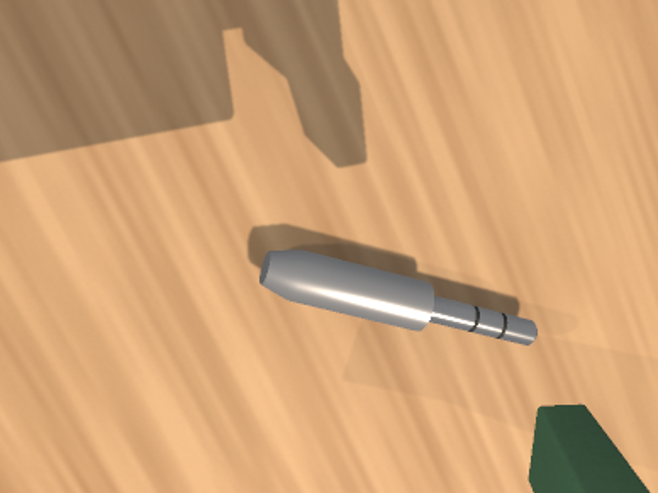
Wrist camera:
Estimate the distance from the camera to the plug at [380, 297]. 6.3 inches
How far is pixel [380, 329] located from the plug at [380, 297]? 0.7 inches
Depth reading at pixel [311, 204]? 6.5 inches
